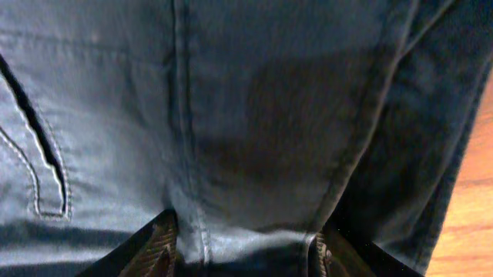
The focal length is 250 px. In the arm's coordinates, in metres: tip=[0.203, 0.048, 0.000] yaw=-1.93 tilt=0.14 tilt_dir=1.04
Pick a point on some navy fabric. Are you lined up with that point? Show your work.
Navy fabric: at (225, 111)
Going straight down, the gripper lands at: (245, 221)
Offset right in the image ~ -0.007 m
Offset up in the image ~ 0.045 m
Image right, in the arm's axes = (cos(yaw), sin(yaw)) = (cos(-1.93), sin(-1.93)) = (-0.352, -0.936)
Image up, in the arm's axes = (-sin(yaw), cos(yaw)) = (0.936, -0.352)
Move = offset right * image right + offset up * image up = -0.007 * (-0.352, -0.936) + 0.045 * (0.936, -0.352) = (0.045, -0.009) m
Target = tip + move = (0.203, 0.048) + (0.045, -0.009) = (0.248, 0.039) m
Length of the move = sqrt(0.045**2 + (-0.009)**2) = 0.046 m
Lined up (within 0.02 m)? 0.046 >= 0.02, so no
